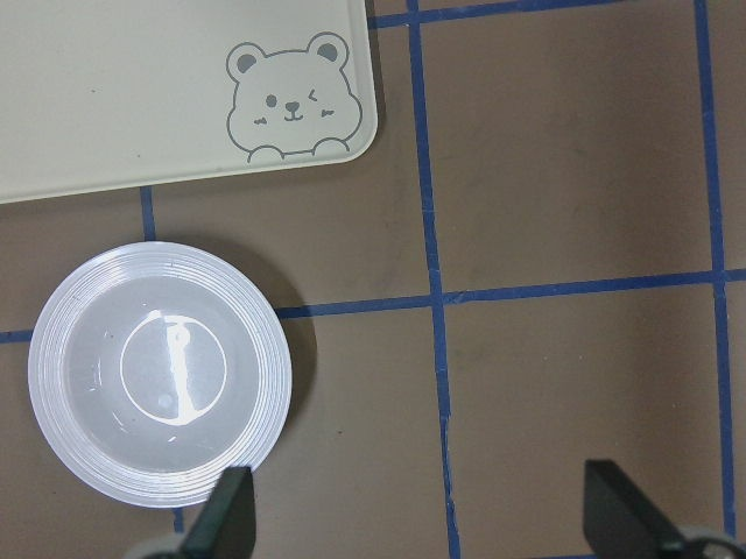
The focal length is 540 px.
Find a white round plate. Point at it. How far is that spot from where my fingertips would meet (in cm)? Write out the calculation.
Where the fingertips would meet: pixel (415, 474), depth: about 16.0 cm
White round plate: pixel (159, 358), depth: about 48.0 cm
Forward = object depth - fingertip depth = 48.0 - 16.0 = 32.0 cm
Right of the fingertips: about -20.3 cm
Down from the fingertips: about 1.2 cm
Distance = sqrt(forward^2 + right^2 + down^2) = sqrt(32.0^2 + (-20.3)^2 + 1.2^2) = 37.9 cm
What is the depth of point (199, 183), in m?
0.473
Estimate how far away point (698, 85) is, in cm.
45.0
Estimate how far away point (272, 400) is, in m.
0.460
